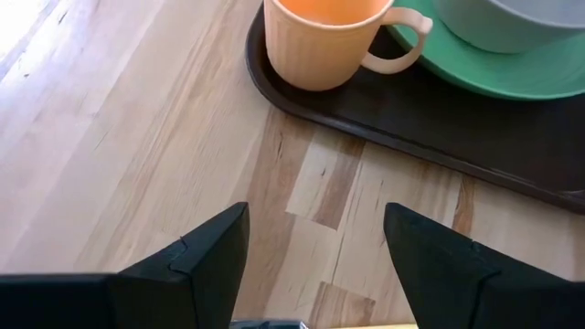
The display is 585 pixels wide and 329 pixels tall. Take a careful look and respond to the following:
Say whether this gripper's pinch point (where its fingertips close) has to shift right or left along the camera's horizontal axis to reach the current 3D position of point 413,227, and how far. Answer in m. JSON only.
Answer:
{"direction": "right", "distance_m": 0.024}

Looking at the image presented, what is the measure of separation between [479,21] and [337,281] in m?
0.24

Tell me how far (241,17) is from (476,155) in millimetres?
248

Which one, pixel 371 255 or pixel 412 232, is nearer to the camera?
pixel 412 232

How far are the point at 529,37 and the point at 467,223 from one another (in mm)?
155

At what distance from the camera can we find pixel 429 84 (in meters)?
0.27

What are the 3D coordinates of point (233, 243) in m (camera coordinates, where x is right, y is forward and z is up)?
(-0.018, 0.086, -0.022)

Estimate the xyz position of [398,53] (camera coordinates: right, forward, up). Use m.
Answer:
(0.098, 0.278, 0.107)

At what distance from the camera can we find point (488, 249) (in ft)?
0.23

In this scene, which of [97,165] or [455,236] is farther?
[97,165]

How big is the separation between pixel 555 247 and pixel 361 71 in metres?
0.22

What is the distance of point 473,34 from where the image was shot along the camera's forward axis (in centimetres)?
25.6

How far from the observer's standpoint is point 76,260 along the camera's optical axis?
219 mm

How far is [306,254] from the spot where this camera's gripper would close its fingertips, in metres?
0.13

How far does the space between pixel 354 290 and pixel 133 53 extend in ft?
0.91

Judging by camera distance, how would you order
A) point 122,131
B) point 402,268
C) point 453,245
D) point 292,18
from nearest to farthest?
point 453,245, point 402,268, point 292,18, point 122,131

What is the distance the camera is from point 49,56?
0.852ft

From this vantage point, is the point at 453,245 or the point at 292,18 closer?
the point at 453,245

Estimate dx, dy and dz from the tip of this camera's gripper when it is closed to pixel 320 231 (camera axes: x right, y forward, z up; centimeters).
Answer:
(1.0, 12.5, -3.2)

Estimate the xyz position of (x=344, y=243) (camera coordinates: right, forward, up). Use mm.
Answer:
(39, 233, -60)

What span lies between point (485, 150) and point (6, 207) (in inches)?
15.42

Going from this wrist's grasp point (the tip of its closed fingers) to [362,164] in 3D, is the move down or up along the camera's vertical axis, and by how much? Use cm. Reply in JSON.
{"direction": "up", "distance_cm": 2.1}

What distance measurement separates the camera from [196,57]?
0.878 ft

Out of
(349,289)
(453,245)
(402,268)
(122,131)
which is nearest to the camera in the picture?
(453,245)

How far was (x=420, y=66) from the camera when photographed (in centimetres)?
27.4

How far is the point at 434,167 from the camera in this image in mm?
253

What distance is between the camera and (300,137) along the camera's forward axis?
25.3cm
